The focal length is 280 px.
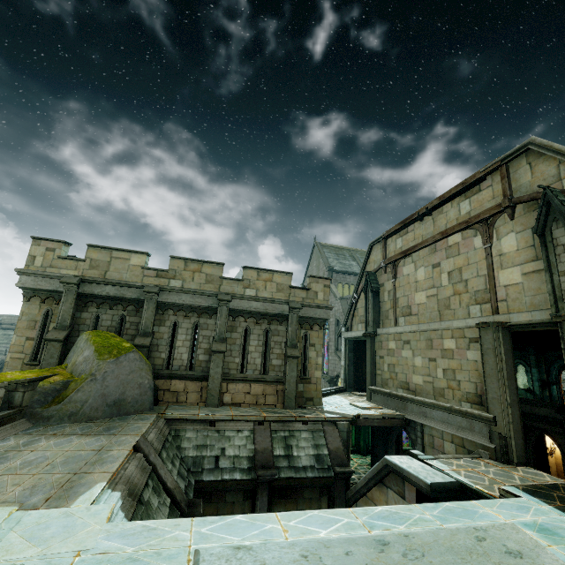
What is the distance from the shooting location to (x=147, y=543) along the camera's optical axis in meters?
3.65

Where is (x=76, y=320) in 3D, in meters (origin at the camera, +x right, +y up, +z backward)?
(-8.81, -1.60, -12.08)

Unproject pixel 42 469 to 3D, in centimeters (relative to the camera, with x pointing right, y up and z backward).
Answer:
(-470, -366, -554)

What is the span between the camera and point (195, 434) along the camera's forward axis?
413 inches

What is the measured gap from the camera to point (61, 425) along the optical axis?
8.33 m

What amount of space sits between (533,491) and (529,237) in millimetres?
7564

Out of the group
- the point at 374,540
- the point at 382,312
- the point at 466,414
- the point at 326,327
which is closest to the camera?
the point at 374,540

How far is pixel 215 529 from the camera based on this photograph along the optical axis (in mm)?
4035

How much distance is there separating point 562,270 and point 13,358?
19.4 m

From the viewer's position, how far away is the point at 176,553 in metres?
3.50

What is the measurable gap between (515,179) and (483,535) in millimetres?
12117

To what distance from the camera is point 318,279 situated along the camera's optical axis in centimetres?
1515

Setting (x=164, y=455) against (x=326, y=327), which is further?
(x=326, y=327)

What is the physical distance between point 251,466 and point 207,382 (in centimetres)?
397

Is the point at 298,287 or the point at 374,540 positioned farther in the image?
the point at 298,287

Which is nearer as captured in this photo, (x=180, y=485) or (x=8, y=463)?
(x=8, y=463)

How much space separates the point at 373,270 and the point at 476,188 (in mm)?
7705

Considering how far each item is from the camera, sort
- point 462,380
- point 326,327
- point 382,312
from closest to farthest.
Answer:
point 462,380, point 382,312, point 326,327

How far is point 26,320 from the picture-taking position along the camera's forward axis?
11656 millimetres

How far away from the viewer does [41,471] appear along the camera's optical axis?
17.8 feet

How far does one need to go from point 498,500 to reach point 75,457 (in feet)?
28.9

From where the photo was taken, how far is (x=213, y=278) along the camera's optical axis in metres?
13.8

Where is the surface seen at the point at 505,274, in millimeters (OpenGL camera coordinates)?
(8045, 303, -10195)
